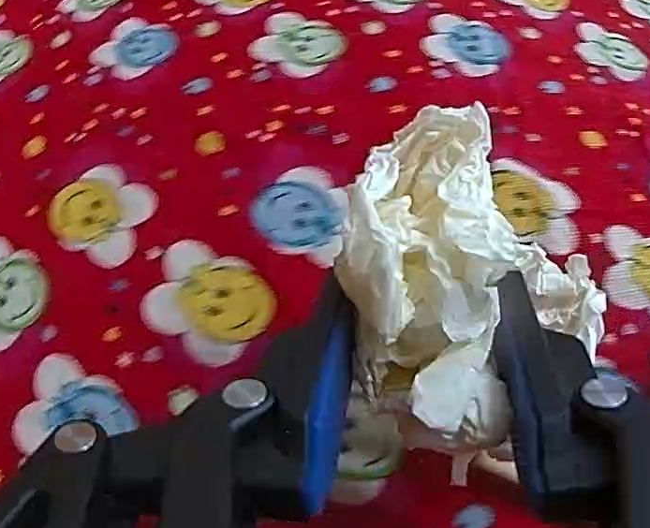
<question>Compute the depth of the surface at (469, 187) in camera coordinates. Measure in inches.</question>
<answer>4.2in from the camera.</answer>
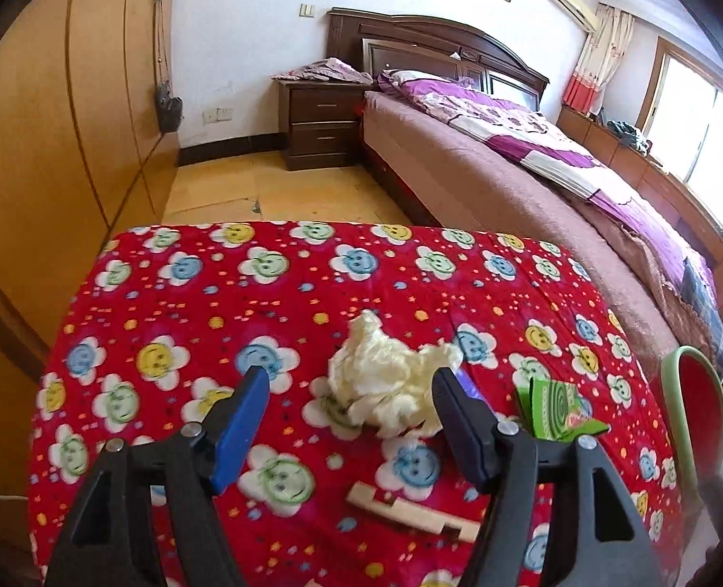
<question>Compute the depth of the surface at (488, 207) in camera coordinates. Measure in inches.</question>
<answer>31.4in from the camera.</answer>
